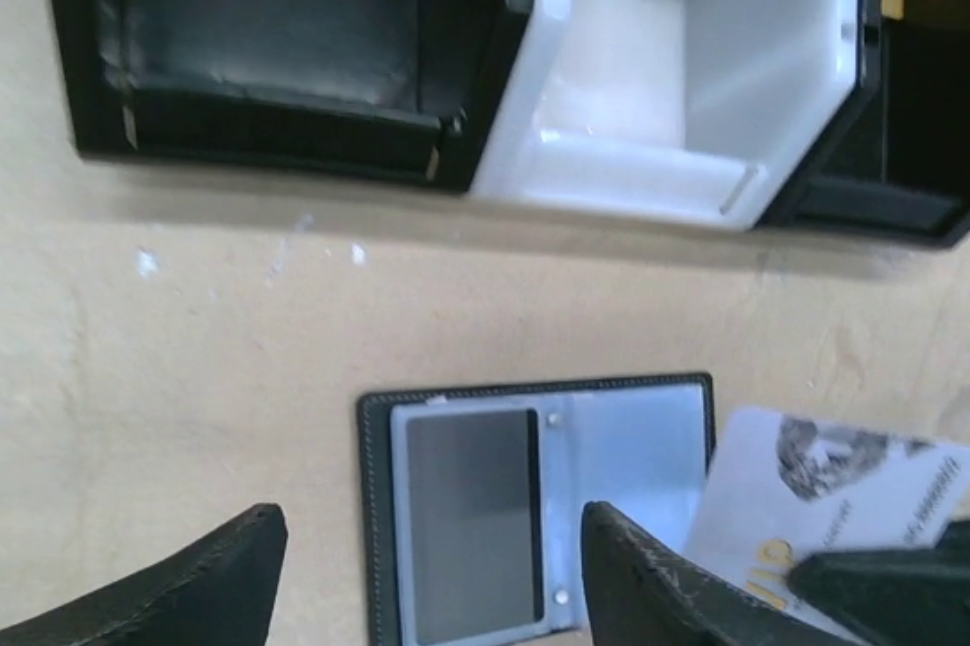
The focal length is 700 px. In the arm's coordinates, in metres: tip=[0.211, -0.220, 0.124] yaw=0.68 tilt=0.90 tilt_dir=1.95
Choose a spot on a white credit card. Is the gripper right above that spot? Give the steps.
White credit card: pixel (800, 485)
Spot straight below the gripper: (333, 474)
Offset right in the image: about 0.091 m
Offset up in the image: about 0.005 m
Image right, in the arm's axes = (cos(yaw), sin(yaw)) = (cos(0.68), sin(0.68)) = (0.778, 0.629)
Image up, in the arm's axes = (-sin(yaw), cos(yaw)) = (-0.629, 0.778)
Move = offset right * image right + offset up * image up = 0.091 * (0.778, 0.629) + 0.005 * (-0.629, 0.778) = (0.068, 0.061) m
New position = tip + move = (0.211, -0.220) + (0.068, 0.061) = (0.279, -0.159) m
Distance to move = sqrt(0.068^2 + 0.061^2) = 0.091 m
Lined up (within 0.02 m)? 0.091 >= 0.02, so no
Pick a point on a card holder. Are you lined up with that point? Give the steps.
Card holder: pixel (478, 475)
Spot straight below the gripper: (333, 474)
Offset right in the image: about 0.053 m
Offset up in the image: about -0.001 m
Image right, in the arm's axes = (cos(yaw), sin(yaw)) = (cos(0.68), sin(0.68)) = (0.778, 0.629)
Image up, in the arm's axes = (-sin(yaw), cos(yaw)) = (-0.629, 0.778)
Move = offset right * image right + offset up * image up = 0.053 * (0.778, 0.629) + (-0.001) * (-0.629, 0.778) = (0.042, 0.033) m
New position = tip + move = (0.211, -0.220) + (0.042, 0.033) = (0.253, -0.187) m
Distance to move = sqrt(0.042^2 + 0.033^2) = 0.053 m
Lined up (within 0.02 m)? 0.053 >= 0.02, so no
